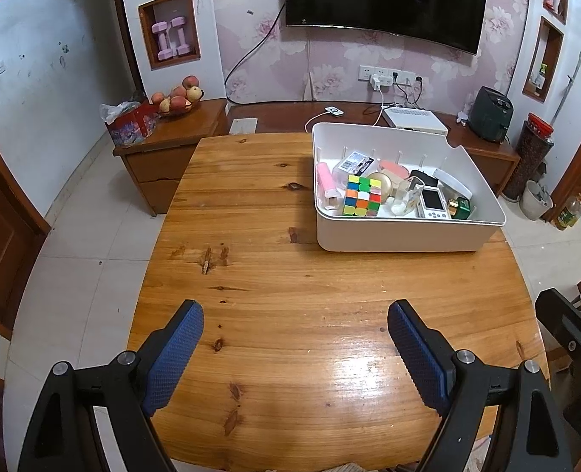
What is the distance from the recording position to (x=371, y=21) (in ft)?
2.897

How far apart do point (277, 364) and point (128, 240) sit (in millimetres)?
1277

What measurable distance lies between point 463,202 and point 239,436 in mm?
490

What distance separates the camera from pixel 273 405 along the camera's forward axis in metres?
0.255

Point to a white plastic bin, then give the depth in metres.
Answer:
[403,239], 0.341 metres

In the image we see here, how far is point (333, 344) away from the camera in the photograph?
0.300 m

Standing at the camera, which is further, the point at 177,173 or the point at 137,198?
the point at 137,198

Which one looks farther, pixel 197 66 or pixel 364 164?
pixel 197 66

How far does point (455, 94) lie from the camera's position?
1.185m

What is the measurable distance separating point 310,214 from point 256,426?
1.056 ft

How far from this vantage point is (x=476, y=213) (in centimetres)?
38.4

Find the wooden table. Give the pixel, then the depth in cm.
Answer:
(292, 297), 34.1 cm

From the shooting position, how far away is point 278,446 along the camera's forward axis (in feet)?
0.732

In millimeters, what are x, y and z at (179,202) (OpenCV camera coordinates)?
(-205, -61, 453)

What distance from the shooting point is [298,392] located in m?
0.264

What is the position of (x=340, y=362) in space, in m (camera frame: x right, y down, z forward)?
(0.060, 0.152, 0.285)

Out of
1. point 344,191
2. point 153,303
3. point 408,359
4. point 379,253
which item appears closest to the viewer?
point 408,359

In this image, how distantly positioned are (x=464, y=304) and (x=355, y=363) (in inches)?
7.48

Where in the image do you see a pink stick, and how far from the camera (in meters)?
(326, 184), 0.435 meters

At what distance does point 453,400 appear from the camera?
5.3 cm

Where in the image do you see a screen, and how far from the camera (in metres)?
(432, 203), 0.406 metres
